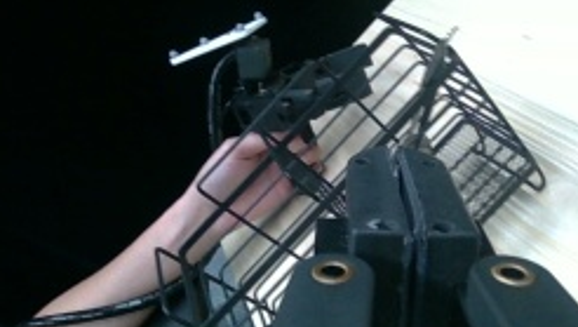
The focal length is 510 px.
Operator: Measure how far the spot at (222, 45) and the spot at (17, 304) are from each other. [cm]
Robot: 110.2 cm
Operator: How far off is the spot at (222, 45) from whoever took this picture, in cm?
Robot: 43.5 cm
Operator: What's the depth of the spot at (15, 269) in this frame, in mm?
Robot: 1304 mm
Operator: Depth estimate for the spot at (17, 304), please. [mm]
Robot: 1271 mm
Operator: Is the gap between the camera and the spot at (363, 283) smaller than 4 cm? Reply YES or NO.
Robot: NO
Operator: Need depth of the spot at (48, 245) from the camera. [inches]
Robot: 52.3 in
